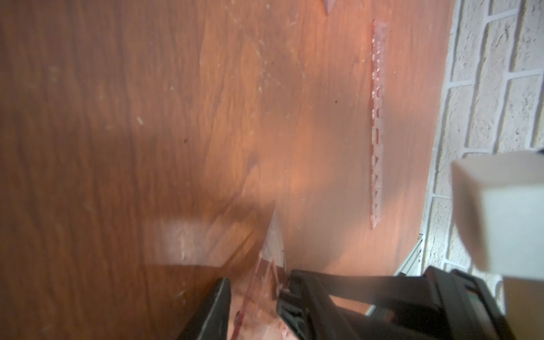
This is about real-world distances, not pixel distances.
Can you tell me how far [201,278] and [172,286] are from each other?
0.040 ft

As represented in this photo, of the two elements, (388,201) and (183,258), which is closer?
(183,258)

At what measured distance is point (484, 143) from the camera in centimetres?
42.1

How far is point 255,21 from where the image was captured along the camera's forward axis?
0.092 meters

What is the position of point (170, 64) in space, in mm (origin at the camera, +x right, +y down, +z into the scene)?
(-36, -38, 71)

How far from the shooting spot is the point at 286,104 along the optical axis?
0.112 metres

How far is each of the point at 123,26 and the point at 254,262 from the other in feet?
0.364

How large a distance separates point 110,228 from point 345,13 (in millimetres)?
185

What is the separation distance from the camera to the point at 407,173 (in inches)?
12.41

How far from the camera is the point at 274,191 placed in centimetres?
11.4

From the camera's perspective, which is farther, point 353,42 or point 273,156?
point 353,42

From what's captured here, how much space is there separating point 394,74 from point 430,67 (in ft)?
0.609

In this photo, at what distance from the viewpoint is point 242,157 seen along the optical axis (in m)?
0.096

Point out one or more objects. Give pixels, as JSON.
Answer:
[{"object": "clear set square", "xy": [274, 244]}]

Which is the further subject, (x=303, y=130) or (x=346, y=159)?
(x=346, y=159)

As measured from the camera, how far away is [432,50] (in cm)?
32.3

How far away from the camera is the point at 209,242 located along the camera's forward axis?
0.090 m

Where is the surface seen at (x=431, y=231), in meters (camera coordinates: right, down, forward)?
(0.432, 0.143, 0.502)
